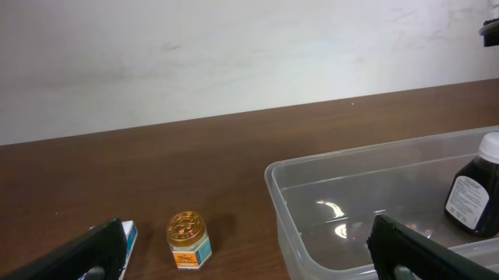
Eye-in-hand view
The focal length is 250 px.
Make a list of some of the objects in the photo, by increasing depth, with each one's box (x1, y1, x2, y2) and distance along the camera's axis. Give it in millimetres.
- small jar with gold lid: [166, 212, 212, 269]; 247 mm
- dark bottle with white cap: [444, 132, 499, 237]; 268 mm
- clear plastic bin: [265, 127, 499, 280]; 295 mm

